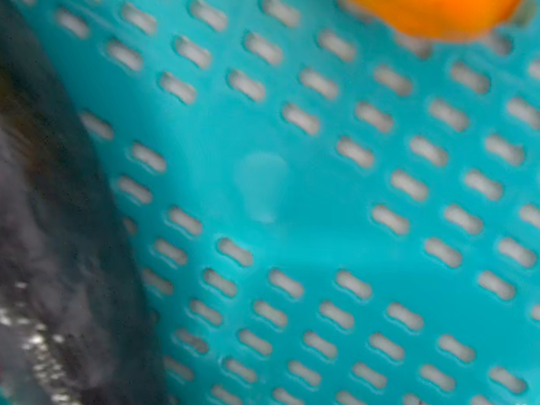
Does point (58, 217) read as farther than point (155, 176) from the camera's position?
No

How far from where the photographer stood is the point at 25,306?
10.1 centimetres

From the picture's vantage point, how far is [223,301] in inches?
5.07

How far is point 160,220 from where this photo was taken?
0.130m

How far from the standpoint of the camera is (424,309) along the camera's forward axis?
11.4cm

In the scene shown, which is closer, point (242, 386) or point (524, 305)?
point (524, 305)

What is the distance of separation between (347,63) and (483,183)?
42 millimetres

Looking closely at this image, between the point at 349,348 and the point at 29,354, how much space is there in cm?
7.2

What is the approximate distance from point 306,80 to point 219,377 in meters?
0.080

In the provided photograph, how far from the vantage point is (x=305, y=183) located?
0.386ft

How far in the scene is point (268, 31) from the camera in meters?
0.115

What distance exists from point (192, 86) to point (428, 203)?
0.065 metres

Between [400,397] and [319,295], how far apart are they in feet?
0.112

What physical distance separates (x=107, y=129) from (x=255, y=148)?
0.130ft

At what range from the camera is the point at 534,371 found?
0.108 metres

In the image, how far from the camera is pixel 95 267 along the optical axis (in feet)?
0.342

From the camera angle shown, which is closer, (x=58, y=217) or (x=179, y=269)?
(x=58, y=217)

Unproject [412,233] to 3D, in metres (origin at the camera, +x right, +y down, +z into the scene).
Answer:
(0.036, 0.007, 0.112)

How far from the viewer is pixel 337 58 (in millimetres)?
111

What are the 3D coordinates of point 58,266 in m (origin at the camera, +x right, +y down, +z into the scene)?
(-0.041, 0.012, 0.100)

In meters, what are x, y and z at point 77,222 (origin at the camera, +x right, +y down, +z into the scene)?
(-0.038, 0.004, 0.103)
